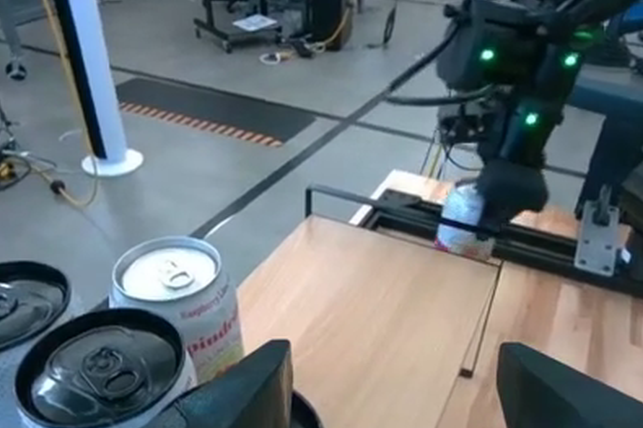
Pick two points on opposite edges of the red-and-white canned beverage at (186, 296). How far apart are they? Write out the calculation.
Physical size: about 7.8 cm
Opposite edges: (132, 250), (241, 344)
Size in pixels = sqrt((241 - 132)^2 + (344 - 250)^2) = 144 px
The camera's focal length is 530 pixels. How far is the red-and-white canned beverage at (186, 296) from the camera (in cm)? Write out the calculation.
Distance = focal length * physical size / size in pixels = 530 * 7.8 / 144 = 28.7 cm
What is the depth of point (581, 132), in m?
3.243
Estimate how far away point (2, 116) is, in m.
2.990
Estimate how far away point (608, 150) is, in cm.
97.4
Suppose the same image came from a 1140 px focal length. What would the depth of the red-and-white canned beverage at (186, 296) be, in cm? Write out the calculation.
Distance = focal length * physical size / size in pixels = 1140 * 7.8 / 144 = 61.8 cm
